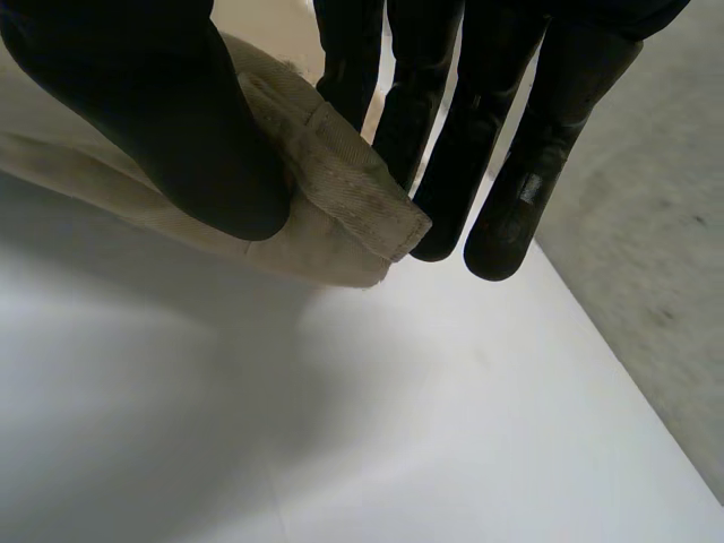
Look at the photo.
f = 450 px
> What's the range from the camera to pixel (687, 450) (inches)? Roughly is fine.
Maybe 20in.
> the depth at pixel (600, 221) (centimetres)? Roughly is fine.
The camera is 59cm from pixel (600, 221).
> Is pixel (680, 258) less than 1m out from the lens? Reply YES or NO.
YES
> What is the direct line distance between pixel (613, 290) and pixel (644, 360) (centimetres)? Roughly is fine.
About 9cm apart.
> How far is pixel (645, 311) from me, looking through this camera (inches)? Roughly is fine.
Roughly 22in from the viewpoint.
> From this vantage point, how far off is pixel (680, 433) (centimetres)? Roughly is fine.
Estimated at 52cm.
